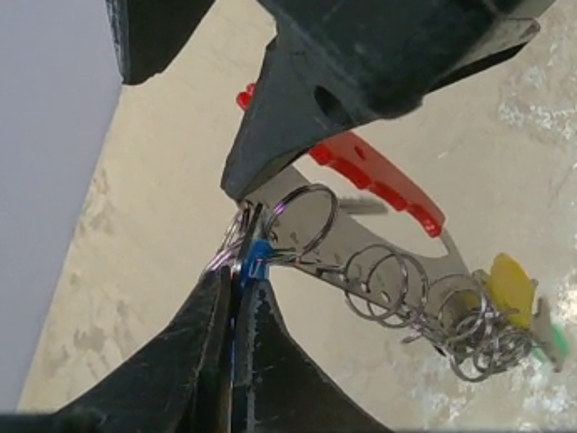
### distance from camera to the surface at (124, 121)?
0.706 meters

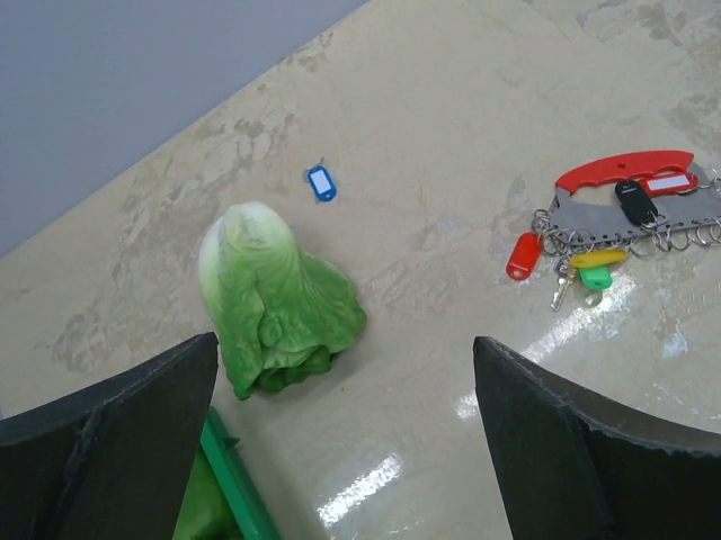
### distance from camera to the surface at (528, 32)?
0.512 meters

